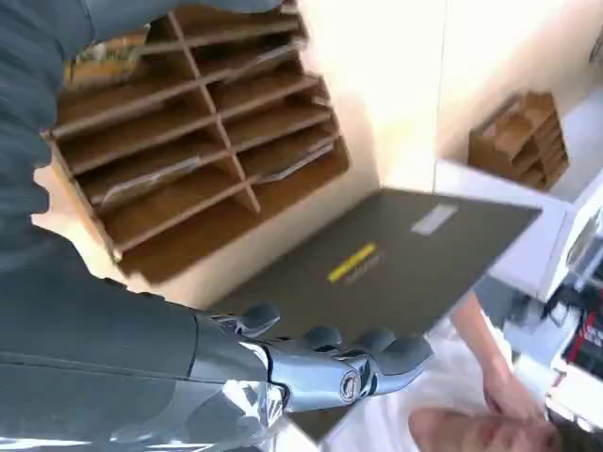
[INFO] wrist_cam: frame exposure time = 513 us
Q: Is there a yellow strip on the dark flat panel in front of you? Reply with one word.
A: Yes
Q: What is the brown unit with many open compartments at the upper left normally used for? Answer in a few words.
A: Storing and sorting items
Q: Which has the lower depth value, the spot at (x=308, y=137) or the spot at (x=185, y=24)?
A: The spot at (x=185, y=24).
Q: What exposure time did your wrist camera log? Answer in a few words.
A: 513 us
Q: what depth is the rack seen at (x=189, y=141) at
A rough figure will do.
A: 32 centimeters.
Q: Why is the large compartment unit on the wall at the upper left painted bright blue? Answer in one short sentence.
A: The compartment unit isn't bright blue; it is brown.
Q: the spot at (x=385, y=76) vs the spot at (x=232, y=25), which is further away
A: The spot at (x=385, y=76).
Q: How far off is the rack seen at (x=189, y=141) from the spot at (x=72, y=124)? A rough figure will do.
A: 8 centimeters.
